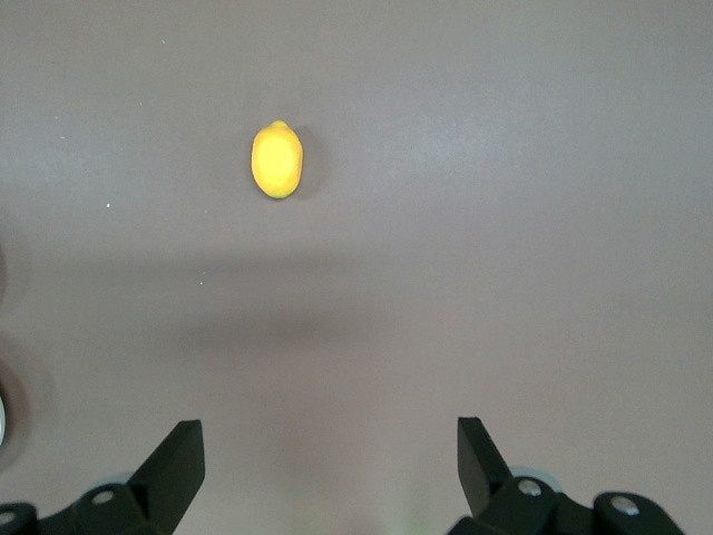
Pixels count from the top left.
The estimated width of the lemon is 58 millimetres.
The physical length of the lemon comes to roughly 89 millimetres.
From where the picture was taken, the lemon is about 492 millimetres away.
